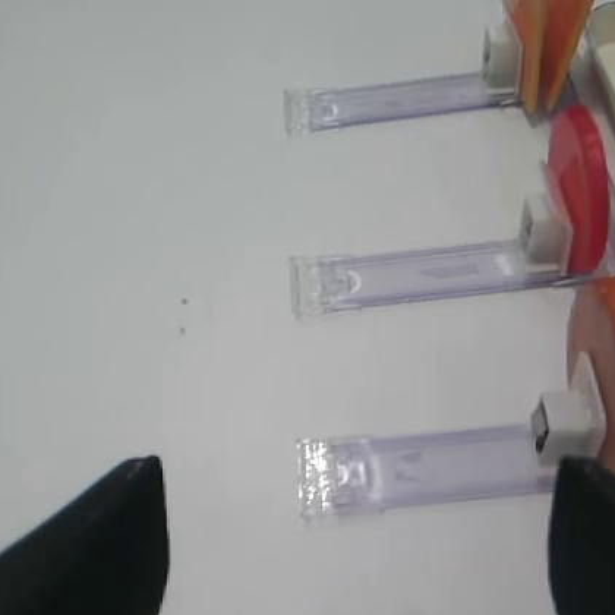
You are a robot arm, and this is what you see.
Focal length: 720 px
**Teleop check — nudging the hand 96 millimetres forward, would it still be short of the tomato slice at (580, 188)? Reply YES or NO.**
YES

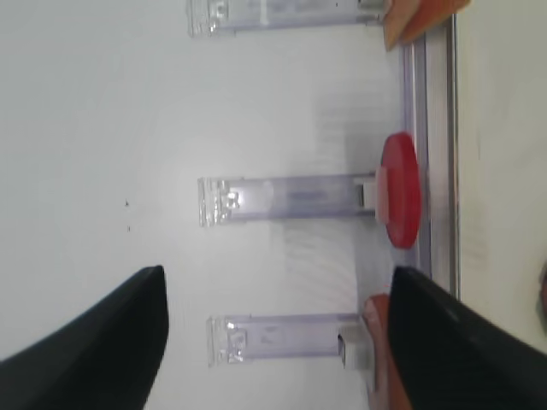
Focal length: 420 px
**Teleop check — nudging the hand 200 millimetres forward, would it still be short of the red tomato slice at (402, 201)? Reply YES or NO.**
NO

